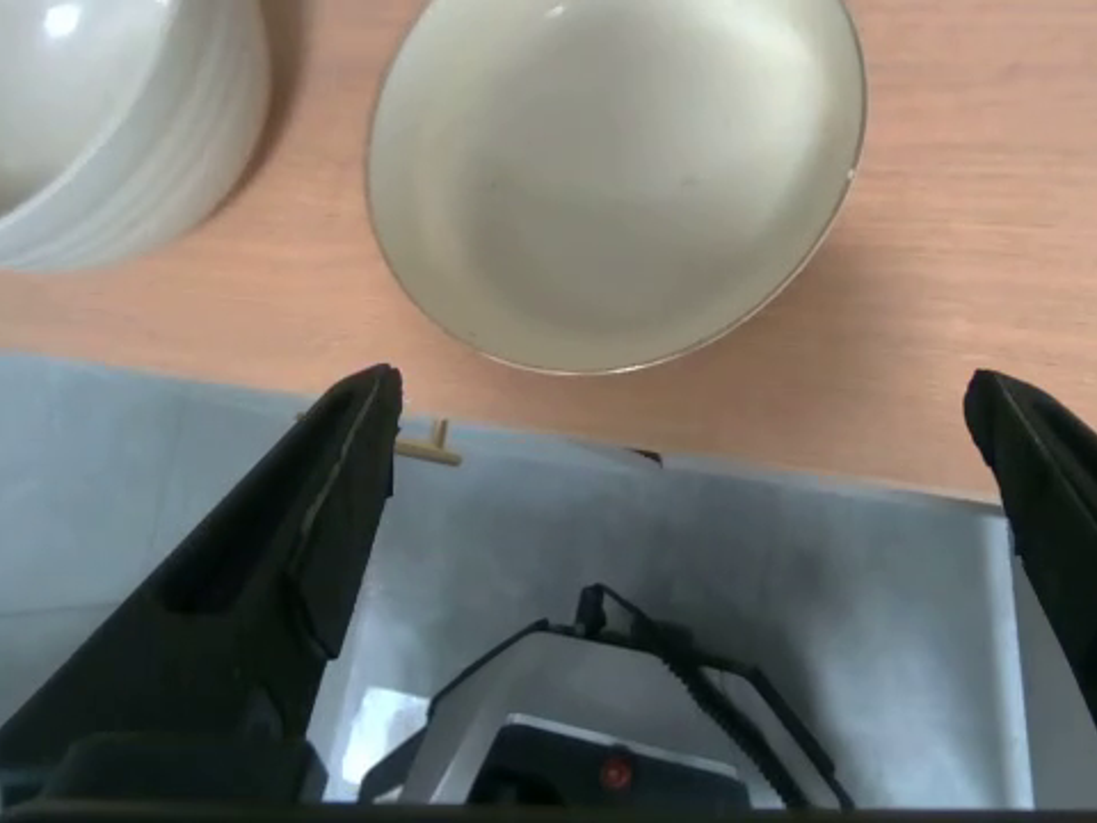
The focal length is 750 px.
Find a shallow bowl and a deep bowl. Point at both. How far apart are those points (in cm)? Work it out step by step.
Shallow bowl: at (615, 170), depth: about 24.2 cm
Deep bowl: at (78, 115), depth: about 28.2 cm
Difference in the image plane: about 20.7 cm
Depth difference = 28.2 - 24.2 = 4.0 cm
Straight-line distance = sqrt(difference in the image plane^2 + depth difference^2) = sqrt(20.7^2 + 4.0^2) = 21.1 cm
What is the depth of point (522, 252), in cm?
24.3
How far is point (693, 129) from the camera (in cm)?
23.6
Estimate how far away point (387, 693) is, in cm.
104.4
